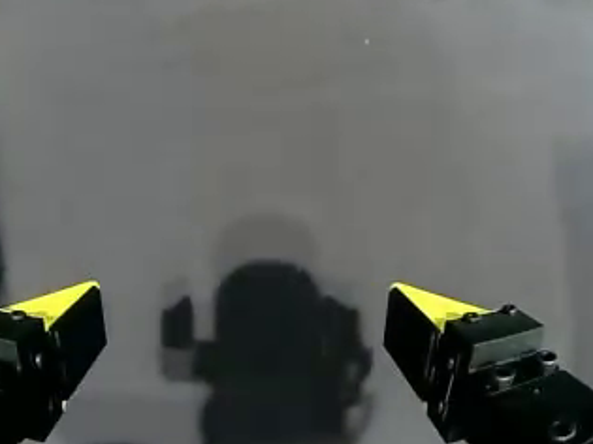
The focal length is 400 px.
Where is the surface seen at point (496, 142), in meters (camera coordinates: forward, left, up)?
(0.272, -0.154, 0.054)

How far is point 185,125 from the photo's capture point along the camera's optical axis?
25.8 centimetres

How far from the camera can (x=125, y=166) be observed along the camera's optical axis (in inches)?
9.97

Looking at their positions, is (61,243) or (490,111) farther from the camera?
(490,111)

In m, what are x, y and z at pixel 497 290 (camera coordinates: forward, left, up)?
(0.264, -0.148, -0.056)

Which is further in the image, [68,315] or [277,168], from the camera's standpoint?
[277,168]

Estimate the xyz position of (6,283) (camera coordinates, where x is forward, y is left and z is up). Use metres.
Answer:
(0.241, 0.214, -0.058)

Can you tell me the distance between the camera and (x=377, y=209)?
26.2cm

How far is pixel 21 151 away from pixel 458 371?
31.0cm

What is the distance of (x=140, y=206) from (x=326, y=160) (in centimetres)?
12.9

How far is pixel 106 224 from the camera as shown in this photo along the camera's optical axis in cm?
25.0

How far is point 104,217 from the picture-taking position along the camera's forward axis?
250 mm

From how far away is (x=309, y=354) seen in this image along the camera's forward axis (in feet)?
0.830

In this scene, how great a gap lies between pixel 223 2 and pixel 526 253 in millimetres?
303

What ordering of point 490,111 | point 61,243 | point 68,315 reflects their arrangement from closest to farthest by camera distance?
point 68,315
point 61,243
point 490,111

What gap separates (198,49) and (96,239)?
6.15 inches

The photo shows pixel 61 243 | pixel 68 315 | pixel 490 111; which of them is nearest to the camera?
pixel 68 315

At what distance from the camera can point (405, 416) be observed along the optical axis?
9.99 inches

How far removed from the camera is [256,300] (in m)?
0.253

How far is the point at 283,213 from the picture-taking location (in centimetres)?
25.8

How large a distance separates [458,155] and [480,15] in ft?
0.428

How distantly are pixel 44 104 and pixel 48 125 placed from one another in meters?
0.019
